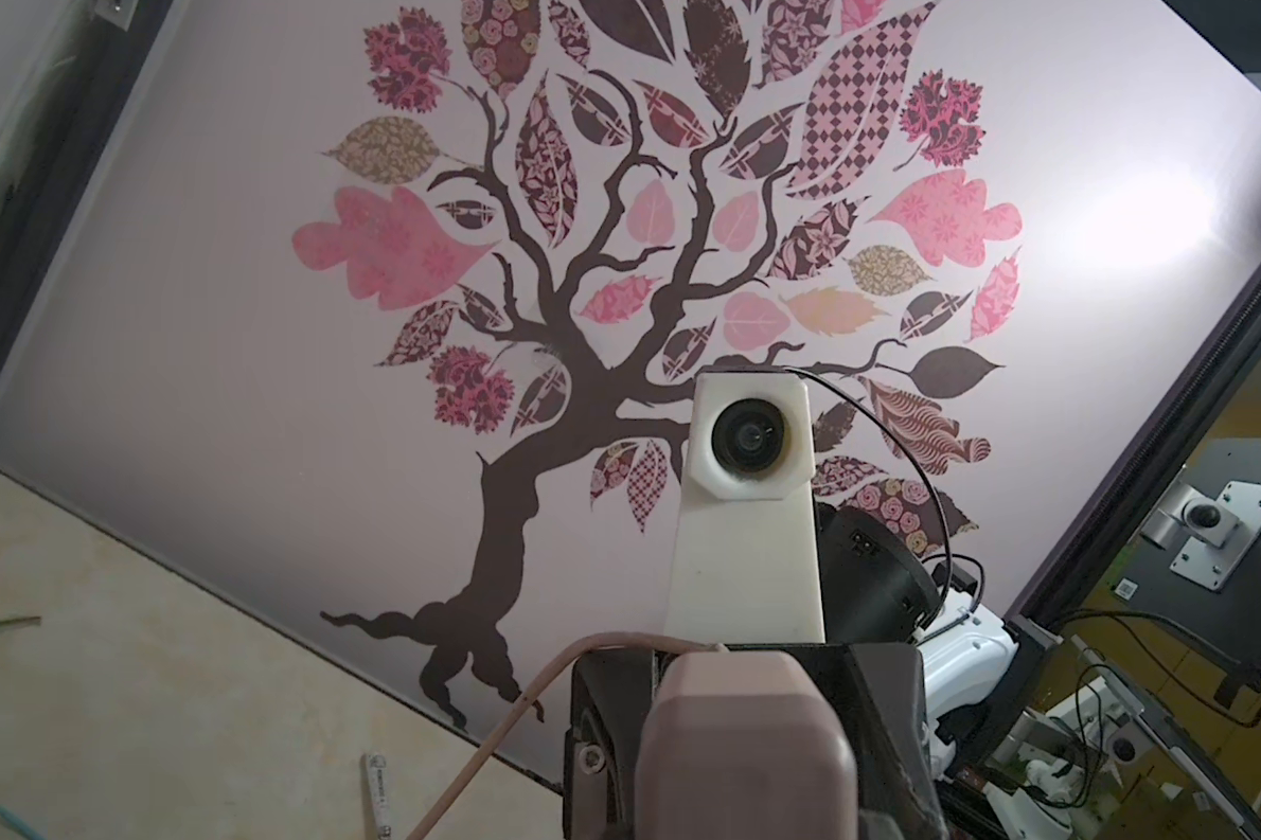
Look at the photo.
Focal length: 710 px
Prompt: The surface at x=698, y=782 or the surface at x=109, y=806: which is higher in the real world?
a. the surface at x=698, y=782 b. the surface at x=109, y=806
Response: a. the surface at x=698, y=782

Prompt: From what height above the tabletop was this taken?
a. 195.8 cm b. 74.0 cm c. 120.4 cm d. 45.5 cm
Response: d. 45.5 cm

